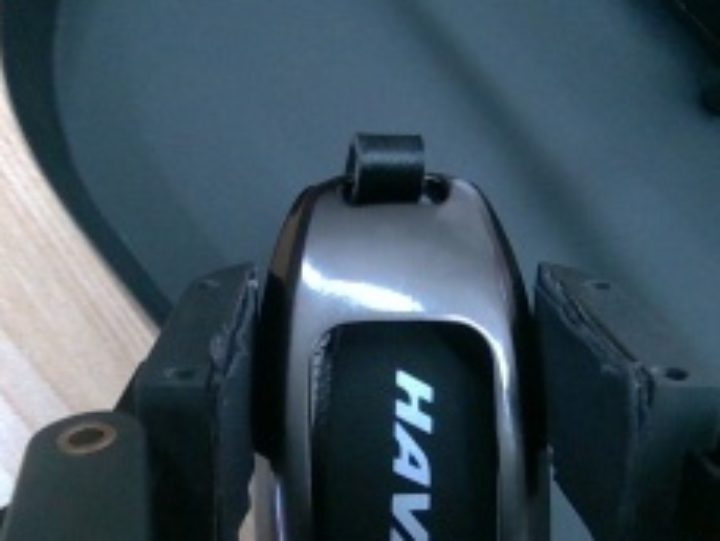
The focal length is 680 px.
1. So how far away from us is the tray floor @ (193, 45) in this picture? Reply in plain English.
About 17.8 cm from the camera.
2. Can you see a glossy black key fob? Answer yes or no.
yes
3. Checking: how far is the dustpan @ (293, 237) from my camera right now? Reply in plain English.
The camera can't see the dustpan from here.
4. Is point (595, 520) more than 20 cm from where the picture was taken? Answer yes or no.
no
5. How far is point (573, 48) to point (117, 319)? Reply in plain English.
~13.6 cm
